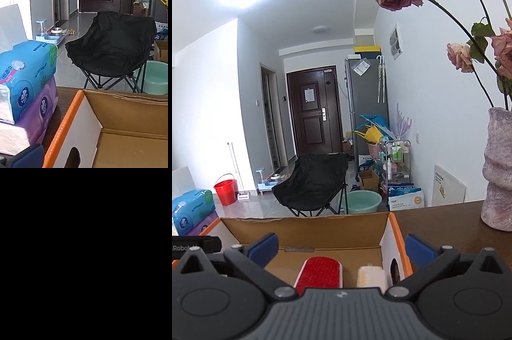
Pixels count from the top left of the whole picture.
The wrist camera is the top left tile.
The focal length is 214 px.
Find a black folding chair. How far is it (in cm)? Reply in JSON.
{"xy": [114, 45], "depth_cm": 148.5}
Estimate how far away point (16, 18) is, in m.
0.27
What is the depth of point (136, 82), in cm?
153.2
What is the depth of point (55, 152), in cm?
19.1
